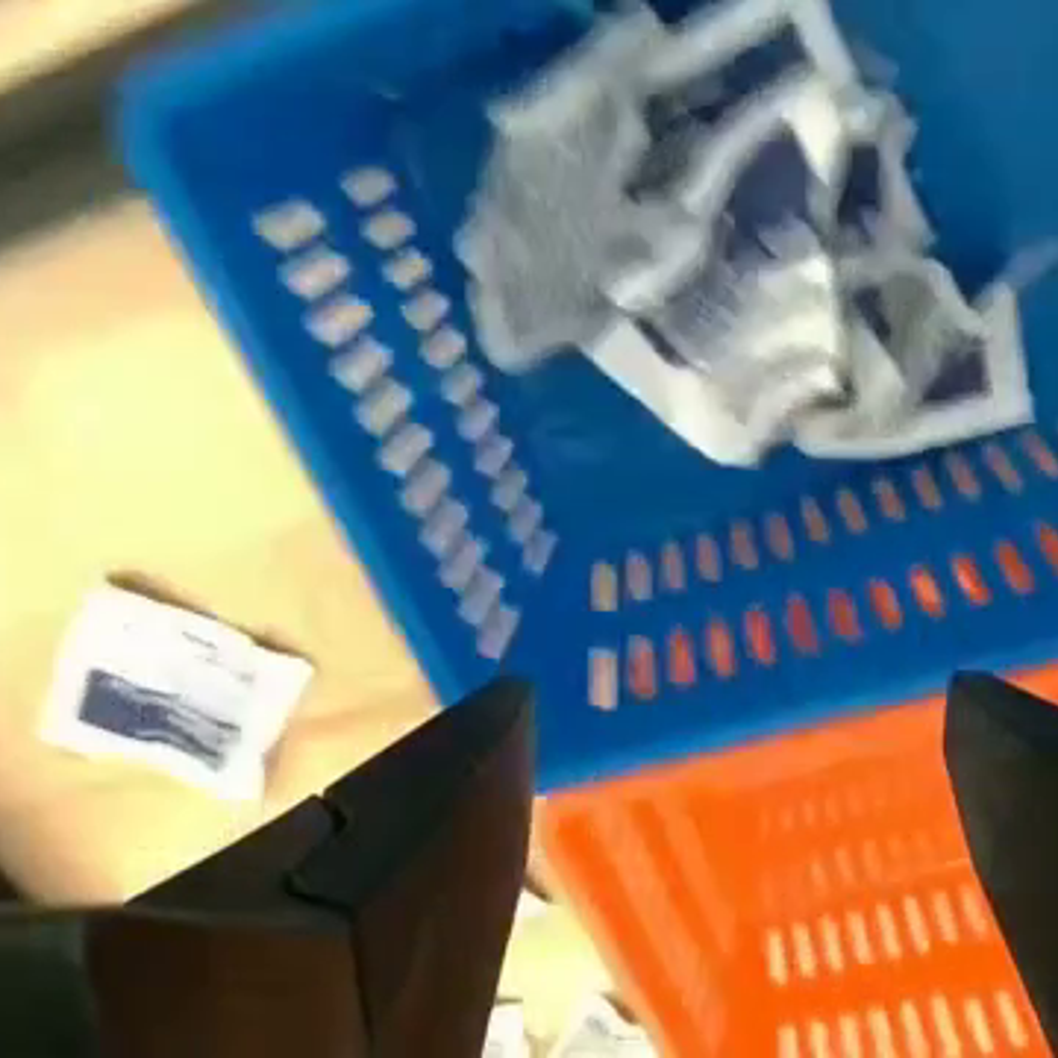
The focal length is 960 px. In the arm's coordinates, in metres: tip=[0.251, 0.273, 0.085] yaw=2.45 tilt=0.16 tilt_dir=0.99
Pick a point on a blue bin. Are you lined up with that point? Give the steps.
Blue bin: at (407, 515)
Where the gripper would land: (696, 436)
Gap right in the image ~ -0.045 m
Gap up in the image ~ 0.006 m (as if seen from straight overhead; perspective puts the point's pixel below the landing spot)
Image right, in the arm's axes = (cos(yaw), sin(yaw)) = (cos(2.45), sin(2.45)) = (-0.770, 0.638)
Image up, in the arm's axes = (-sin(yaw), cos(yaw)) = (-0.638, -0.770)
Move = gap right * image right + gap up * image up = -0.045 * (-0.770, 0.638) + 0.006 * (-0.638, -0.770) = (0.031, -0.033) m
Goal = tip + move = (0.251, 0.273) + (0.031, -0.033) = (0.282, 0.240) m
Length of the move = sqrt(0.031**2 + (-0.033)**2) = 0.045 m
Lined up (within 0.02 m)? 0.045 >= 0.02, so no
